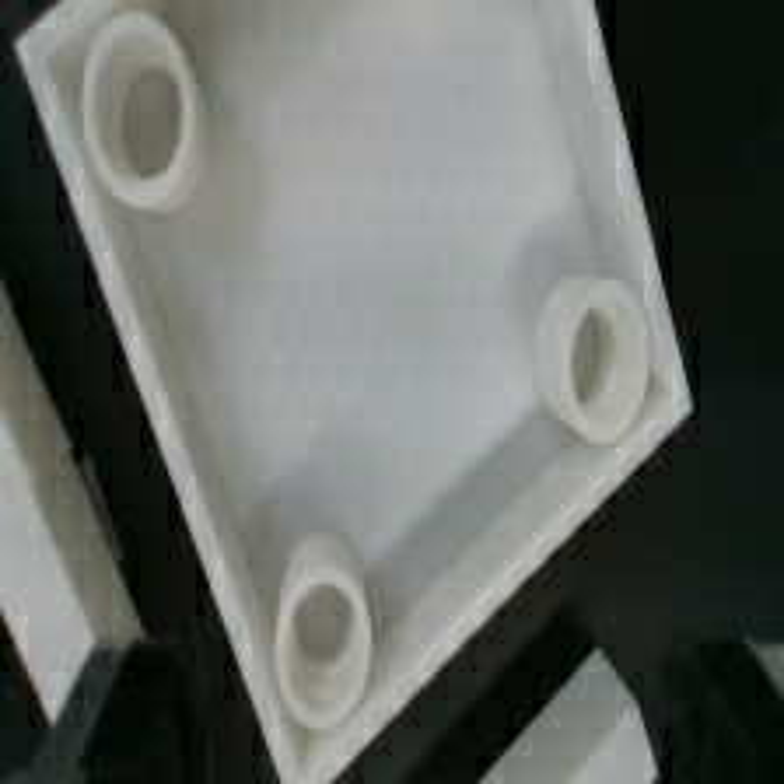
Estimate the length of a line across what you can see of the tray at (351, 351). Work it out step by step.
Real span ≈ 17.2 cm
Edge pixels: (149, 408), (645, 227)
Span in pixels = √((645 − 149)² + (408 − 227)²) = 528 px
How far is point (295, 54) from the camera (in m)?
0.199
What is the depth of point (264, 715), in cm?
18.9
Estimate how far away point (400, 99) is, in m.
0.206
